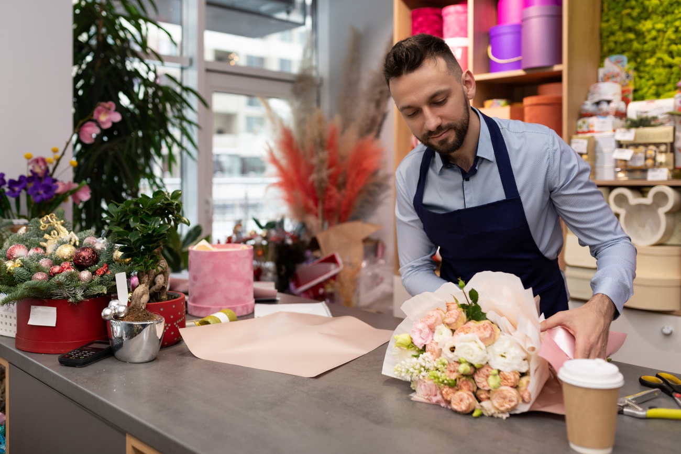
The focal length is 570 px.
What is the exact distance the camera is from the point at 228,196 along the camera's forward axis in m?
4.23

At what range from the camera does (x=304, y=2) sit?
14.9ft

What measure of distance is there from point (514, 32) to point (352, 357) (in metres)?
1.98

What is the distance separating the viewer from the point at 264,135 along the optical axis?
4.37 meters

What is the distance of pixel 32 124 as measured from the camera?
239 centimetres

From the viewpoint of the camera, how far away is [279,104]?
447 centimetres

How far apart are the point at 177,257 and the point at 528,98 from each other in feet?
6.85

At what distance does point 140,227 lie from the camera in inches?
53.2

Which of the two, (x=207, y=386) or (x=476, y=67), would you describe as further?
(x=476, y=67)

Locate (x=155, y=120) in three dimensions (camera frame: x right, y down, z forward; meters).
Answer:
(-1.01, -0.58, 3.14)

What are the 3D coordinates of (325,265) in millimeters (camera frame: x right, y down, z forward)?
(-85, 217, 3258)

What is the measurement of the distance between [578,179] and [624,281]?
38cm

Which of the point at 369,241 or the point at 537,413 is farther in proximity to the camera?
the point at 369,241

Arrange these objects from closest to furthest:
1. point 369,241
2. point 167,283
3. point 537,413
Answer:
point 537,413
point 167,283
point 369,241

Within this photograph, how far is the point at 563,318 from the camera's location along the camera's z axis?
107 cm

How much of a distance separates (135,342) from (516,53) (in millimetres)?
2183

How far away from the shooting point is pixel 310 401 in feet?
3.51

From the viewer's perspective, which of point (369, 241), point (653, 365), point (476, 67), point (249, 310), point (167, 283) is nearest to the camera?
point (167, 283)

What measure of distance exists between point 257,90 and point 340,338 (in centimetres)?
320

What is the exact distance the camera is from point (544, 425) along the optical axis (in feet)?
3.12

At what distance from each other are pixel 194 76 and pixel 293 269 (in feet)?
5.24

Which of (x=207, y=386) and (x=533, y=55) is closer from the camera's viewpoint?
(x=207, y=386)

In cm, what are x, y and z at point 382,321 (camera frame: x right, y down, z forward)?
(12, 28, 170)
